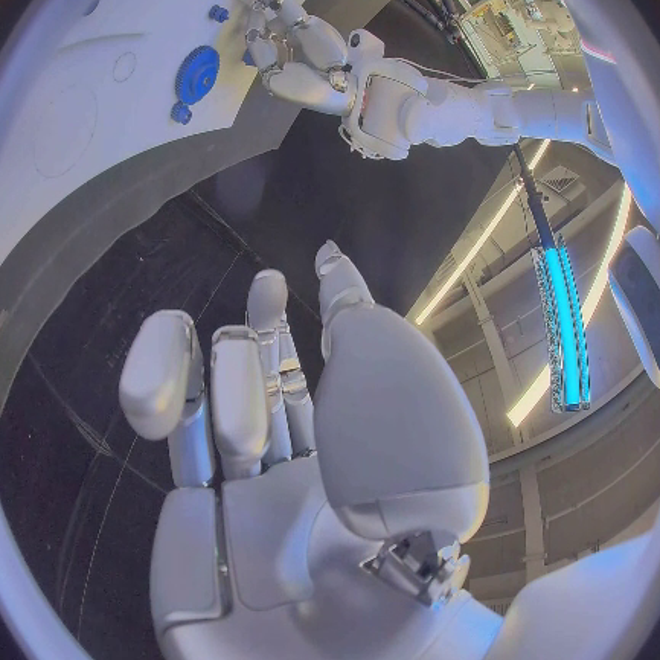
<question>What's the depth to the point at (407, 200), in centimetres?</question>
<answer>107.9 centimetres.</answer>
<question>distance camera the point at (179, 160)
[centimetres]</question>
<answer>Estimated at 23.4 centimetres.</answer>
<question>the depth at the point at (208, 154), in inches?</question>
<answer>Roughly 11.8 inches from the viewpoint.</answer>
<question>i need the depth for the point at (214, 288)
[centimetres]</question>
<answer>Its depth is about 72.3 centimetres.</answer>
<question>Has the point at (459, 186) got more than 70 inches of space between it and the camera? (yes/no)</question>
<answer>No.</answer>
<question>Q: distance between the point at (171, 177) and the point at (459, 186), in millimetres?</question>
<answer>I'd say 1534 millimetres.</answer>
